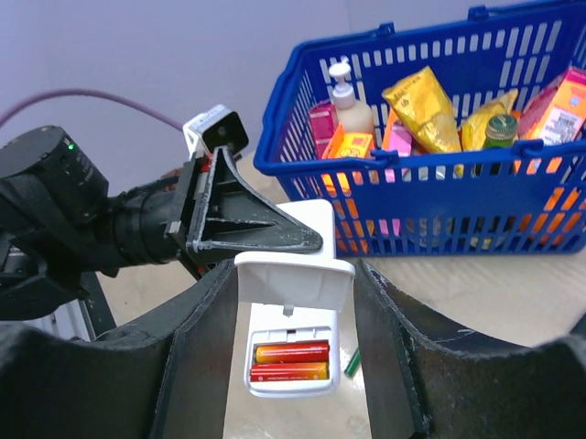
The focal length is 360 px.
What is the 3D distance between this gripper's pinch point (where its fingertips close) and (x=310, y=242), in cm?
8.1

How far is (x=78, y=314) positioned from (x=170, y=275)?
0.160 metres

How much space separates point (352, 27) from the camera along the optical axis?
77.8 centimetres

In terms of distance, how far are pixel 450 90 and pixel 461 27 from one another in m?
0.087

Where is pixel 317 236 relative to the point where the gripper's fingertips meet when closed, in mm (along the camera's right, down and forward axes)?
(12, -11, 82)

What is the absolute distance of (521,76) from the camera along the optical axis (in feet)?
1.680

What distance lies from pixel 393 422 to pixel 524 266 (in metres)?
0.447

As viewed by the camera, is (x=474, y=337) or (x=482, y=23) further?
(x=482, y=23)

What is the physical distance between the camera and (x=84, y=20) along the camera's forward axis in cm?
50.1

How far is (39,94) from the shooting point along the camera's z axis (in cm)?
51.3

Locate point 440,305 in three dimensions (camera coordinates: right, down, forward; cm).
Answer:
(17.3, 9.9, 44.2)

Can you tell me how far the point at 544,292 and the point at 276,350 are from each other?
37.6 cm

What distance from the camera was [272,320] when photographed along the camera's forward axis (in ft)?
0.691

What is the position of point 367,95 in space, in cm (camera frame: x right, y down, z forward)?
(10.6, -20.4, 56.6)

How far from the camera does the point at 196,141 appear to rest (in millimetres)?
297

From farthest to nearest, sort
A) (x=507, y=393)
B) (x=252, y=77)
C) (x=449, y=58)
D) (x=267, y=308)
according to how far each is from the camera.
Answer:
(x=252, y=77)
(x=449, y=58)
(x=267, y=308)
(x=507, y=393)

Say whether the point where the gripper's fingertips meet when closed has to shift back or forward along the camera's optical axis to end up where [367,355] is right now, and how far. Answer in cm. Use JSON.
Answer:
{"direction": "back", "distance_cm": 3.7}

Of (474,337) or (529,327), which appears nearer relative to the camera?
(474,337)

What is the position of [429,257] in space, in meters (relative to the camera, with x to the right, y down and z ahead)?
(0.176, 0.044, 0.489)

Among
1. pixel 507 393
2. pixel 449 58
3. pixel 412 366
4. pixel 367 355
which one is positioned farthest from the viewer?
pixel 449 58

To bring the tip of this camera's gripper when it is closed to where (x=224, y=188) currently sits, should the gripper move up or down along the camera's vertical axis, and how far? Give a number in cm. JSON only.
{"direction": "up", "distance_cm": 4.5}

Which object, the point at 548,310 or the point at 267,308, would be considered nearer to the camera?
the point at 267,308

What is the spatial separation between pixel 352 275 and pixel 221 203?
148 millimetres

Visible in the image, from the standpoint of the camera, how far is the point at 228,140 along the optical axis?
325mm

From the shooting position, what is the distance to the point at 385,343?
0.090 meters

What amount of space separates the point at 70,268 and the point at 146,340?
10.72 inches

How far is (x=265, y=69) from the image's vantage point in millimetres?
708
